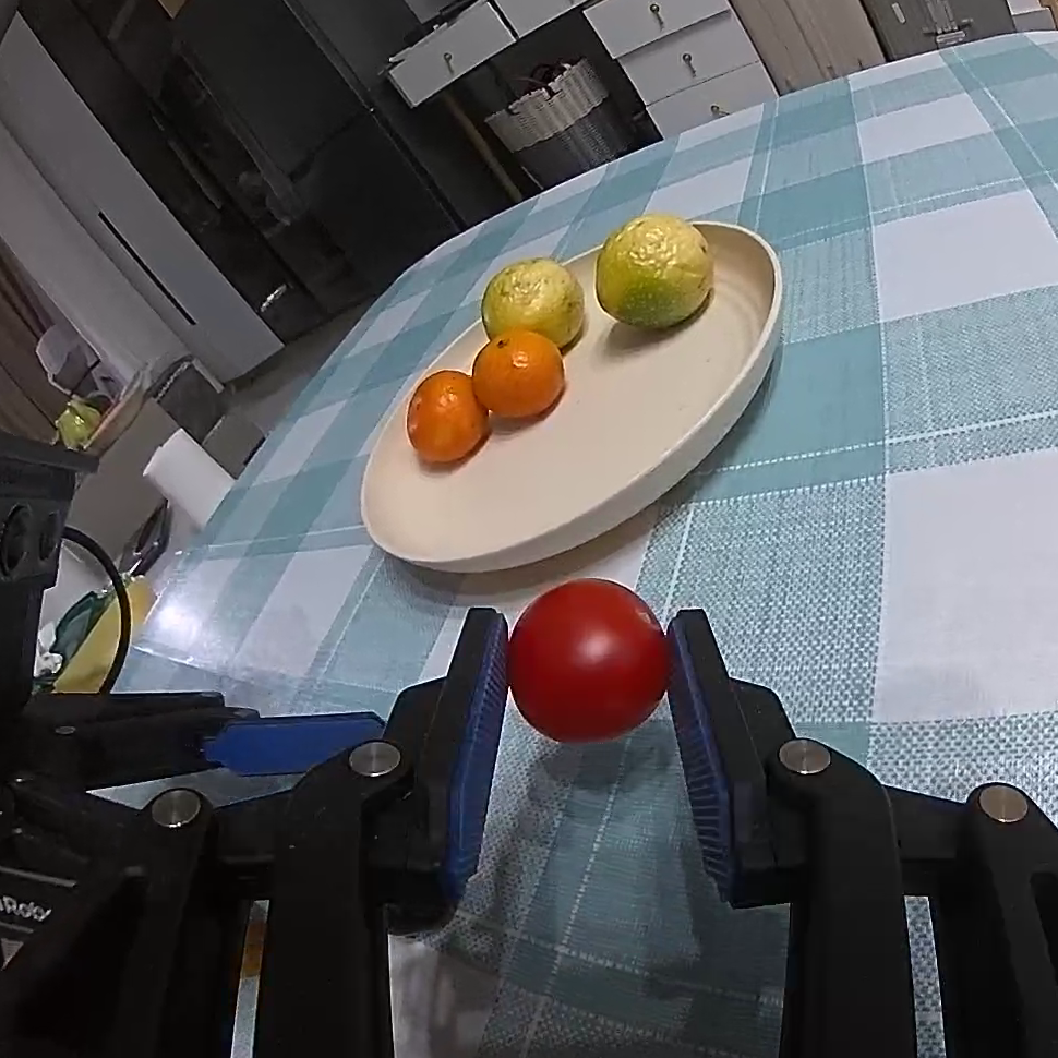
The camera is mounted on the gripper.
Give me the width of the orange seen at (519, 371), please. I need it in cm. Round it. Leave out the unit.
4
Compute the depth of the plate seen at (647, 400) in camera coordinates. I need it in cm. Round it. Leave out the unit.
26
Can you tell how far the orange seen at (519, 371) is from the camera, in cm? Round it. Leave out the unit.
28
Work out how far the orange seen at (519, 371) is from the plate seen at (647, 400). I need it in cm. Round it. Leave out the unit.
6
